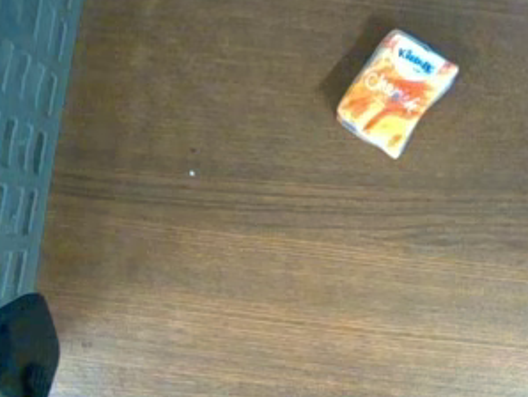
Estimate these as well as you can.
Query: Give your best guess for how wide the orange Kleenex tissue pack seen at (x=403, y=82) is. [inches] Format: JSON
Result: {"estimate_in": 2.1}
